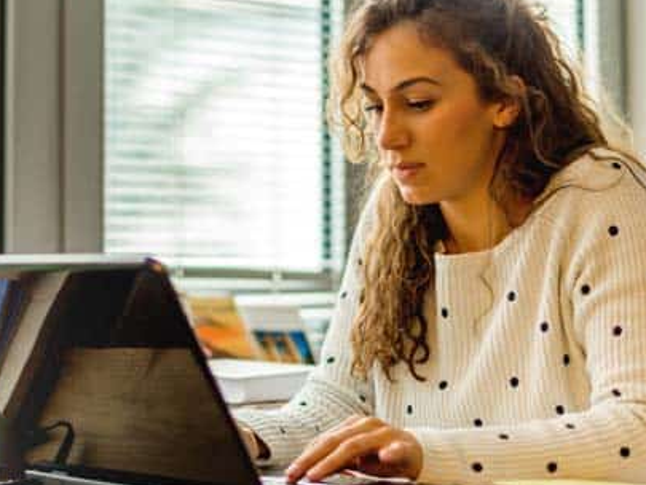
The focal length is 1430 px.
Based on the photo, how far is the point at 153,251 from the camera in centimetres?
269

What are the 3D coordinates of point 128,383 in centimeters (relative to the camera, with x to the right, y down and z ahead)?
(-17, 13, 126)

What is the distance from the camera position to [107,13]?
2.61 meters

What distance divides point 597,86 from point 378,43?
1.76 feet

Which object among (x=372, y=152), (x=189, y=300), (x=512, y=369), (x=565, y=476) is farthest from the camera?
(x=189, y=300)

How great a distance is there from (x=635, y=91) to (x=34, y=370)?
94.8 inches

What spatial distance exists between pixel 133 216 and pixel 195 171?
169mm

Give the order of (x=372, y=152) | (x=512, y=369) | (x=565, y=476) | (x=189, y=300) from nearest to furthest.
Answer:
(x=565, y=476) < (x=512, y=369) < (x=372, y=152) < (x=189, y=300)

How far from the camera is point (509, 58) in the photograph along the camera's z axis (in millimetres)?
1883

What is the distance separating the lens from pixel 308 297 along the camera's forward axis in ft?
9.68

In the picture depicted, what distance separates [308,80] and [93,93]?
573 mm

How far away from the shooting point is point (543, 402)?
5.68ft

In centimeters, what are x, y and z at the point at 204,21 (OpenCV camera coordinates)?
(-23, -43, 277)

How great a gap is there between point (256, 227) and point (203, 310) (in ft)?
1.01

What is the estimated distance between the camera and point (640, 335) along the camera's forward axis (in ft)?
5.19

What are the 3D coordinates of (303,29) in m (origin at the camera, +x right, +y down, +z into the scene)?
(-0.04, -0.44, 2.96)

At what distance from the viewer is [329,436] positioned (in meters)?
1.35

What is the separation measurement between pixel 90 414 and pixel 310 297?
5.33 ft

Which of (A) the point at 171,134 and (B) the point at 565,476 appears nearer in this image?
(B) the point at 565,476

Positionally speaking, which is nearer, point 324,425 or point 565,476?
point 565,476

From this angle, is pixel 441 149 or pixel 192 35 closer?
pixel 441 149

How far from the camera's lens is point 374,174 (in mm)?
2287

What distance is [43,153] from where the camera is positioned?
2479mm
